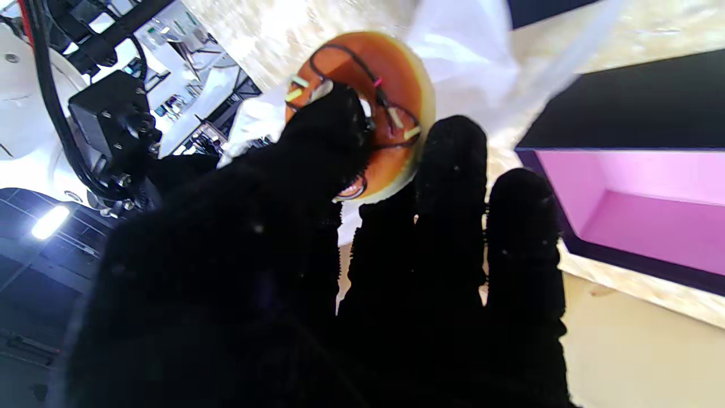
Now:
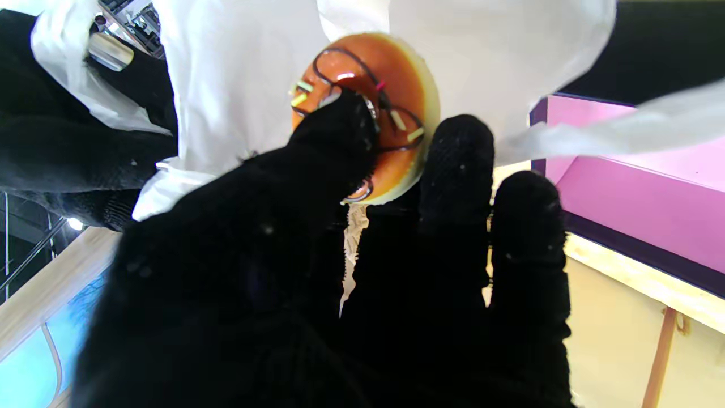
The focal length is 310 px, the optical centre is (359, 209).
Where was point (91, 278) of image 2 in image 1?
hidden
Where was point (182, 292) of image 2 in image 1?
on the gripper
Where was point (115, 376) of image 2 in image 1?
on the gripper
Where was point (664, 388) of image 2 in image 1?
out of view
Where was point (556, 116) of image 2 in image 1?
[553, 164]
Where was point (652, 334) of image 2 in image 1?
out of view
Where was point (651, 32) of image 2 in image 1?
[596, 94]
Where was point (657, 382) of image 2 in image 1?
out of view
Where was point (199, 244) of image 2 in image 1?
on the gripper
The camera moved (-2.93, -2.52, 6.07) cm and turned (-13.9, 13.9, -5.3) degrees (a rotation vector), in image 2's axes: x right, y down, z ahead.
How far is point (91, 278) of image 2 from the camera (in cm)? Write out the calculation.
Same point in image 1: hidden, so can't triangulate
Depth ≈ 79.3 cm
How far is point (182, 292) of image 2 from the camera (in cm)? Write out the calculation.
Same point in image 1: it moves with the camera, so can't triangulate
Depth ≈ 5.2 cm
